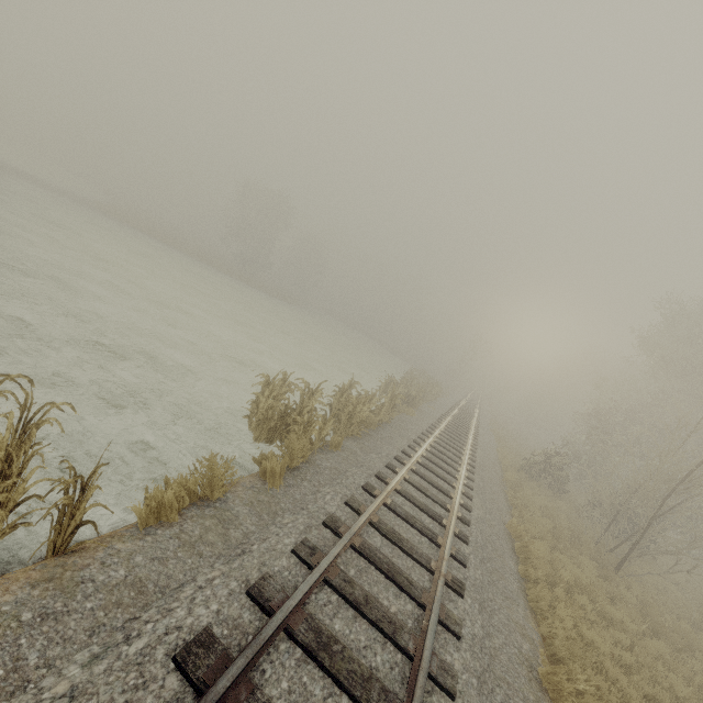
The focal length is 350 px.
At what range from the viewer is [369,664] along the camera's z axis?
390 centimetres

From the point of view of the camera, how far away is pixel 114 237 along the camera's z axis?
25.6m

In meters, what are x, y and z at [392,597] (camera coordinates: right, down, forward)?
(0.59, 3.53, 5.05)

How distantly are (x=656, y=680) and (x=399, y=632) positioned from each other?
291 inches

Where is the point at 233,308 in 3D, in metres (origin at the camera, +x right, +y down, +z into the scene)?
(-8.40, -3.09, 25.00)

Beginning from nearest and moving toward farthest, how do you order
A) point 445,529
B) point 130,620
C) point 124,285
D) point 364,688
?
point 130,620 → point 364,688 → point 445,529 → point 124,285

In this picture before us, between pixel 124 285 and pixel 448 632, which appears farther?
pixel 124 285

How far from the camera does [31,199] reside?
2234 cm

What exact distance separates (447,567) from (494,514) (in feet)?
18.9

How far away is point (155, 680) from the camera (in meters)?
2.80

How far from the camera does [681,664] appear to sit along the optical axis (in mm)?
8250

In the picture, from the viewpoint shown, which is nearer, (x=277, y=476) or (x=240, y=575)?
(x=240, y=575)

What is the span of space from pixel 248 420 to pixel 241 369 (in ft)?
16.6

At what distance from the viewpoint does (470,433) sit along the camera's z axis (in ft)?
69.4

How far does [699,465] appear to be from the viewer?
38.2 feet

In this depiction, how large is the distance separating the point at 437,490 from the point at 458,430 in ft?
36.2

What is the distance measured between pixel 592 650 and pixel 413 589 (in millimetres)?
4960

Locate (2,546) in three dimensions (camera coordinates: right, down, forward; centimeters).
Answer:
(-394, 220, 397)

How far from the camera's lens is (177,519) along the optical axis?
15.1 feet

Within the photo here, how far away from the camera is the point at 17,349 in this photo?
292 inches

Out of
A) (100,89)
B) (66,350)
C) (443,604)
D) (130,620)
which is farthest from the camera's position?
(100,89)

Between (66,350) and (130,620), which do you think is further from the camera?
(66,350)
